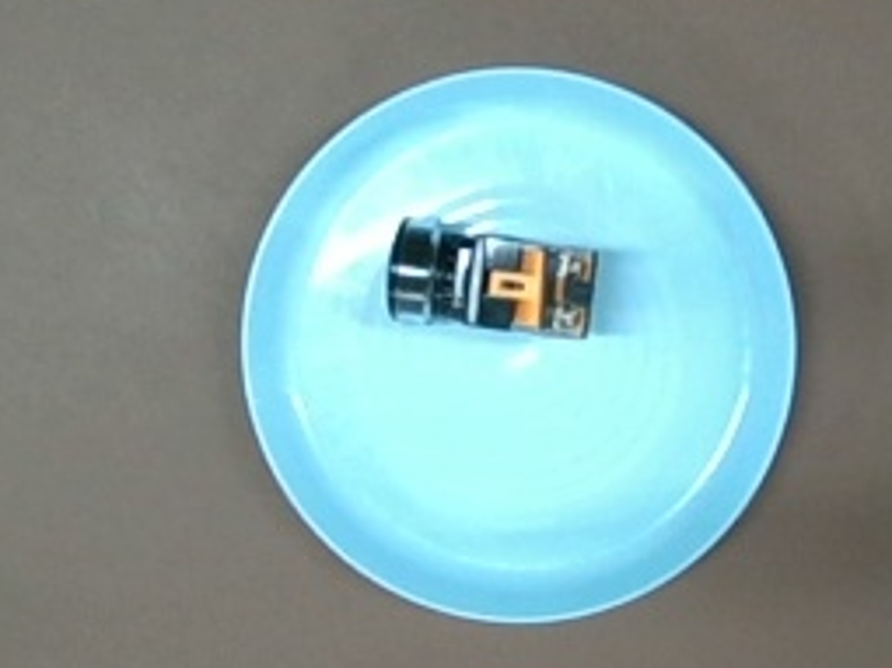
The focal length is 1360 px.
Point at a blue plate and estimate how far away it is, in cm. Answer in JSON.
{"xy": [505, 477], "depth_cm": 47.6}
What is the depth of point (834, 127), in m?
0.458
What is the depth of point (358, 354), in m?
0.470
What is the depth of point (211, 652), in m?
0.494
